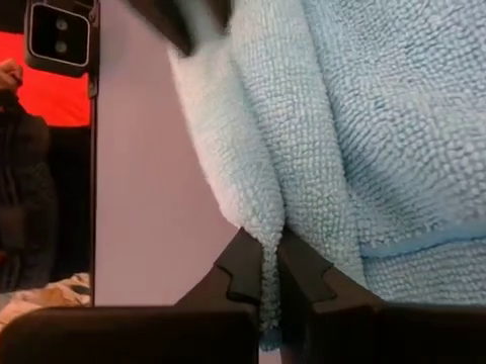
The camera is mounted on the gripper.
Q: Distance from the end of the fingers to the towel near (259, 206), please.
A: ~1.8 centimetres
